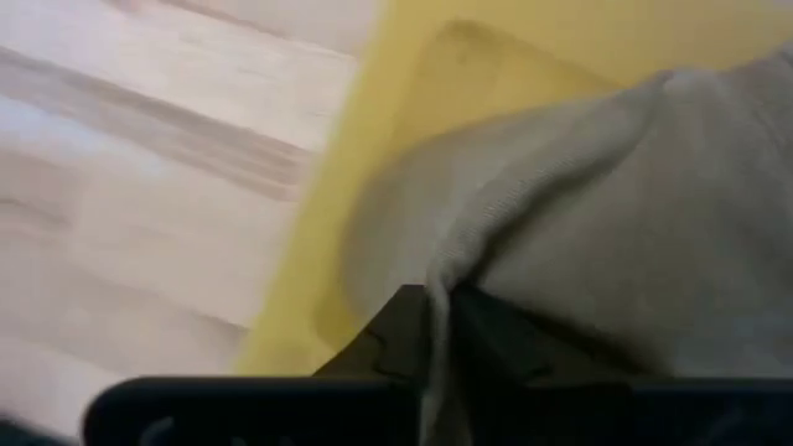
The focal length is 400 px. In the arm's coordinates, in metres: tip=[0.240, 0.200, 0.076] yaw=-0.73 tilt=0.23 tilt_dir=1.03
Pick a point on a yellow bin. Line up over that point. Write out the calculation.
Yellow bin: at (373, 162)
Going straight down, the gripper lands at: (427, 243)
Offset right in the picture ≈ -0.026 m
Offset up in the picture ≈ 0.036 m
Picture right, in the arm's axes = (cos(yaw), sin(yaw)) = (cos(-0.73), sin(-0.73)) = (0.745, -0.667)
Picture up, in the arm's axes = (-sin(yaw), cos(yaw)) = (0.667, 0.745)
Move = offset right × picture right + offset up × picture up = -0.026 × (0.745, -0.667) + 0.036 × (0.667, 0.745) = (0.005, 0.044) m
Target = tip + move = (0.240, 0.200) + (0.005, 0.044) = (0.245, 0.244) m
Length of the move = √(0.005² + 0.044²) = 0.044 m
Lined up to begin with (within 0.02 m)? 0.044 ≥ 0.02, so no
